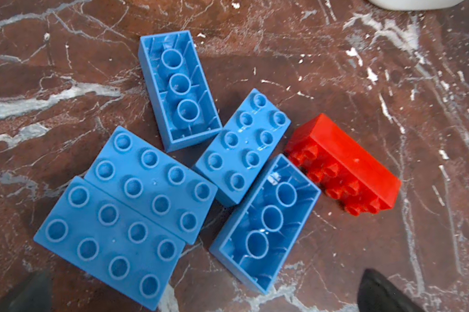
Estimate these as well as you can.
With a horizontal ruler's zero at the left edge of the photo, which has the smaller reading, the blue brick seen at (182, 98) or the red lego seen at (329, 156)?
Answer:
the blue brick
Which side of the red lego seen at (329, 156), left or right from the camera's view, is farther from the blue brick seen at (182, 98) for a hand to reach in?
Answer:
right
